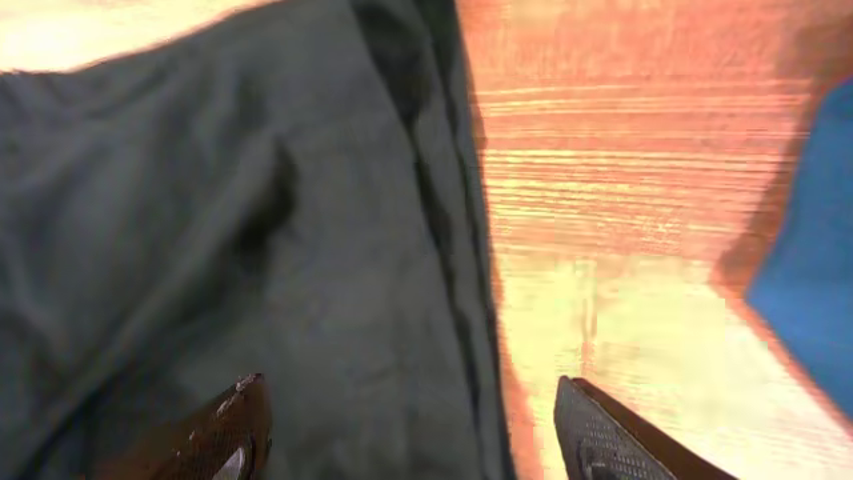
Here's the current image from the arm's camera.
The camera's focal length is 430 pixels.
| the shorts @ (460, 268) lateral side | right |
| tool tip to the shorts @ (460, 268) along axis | 9 cm |
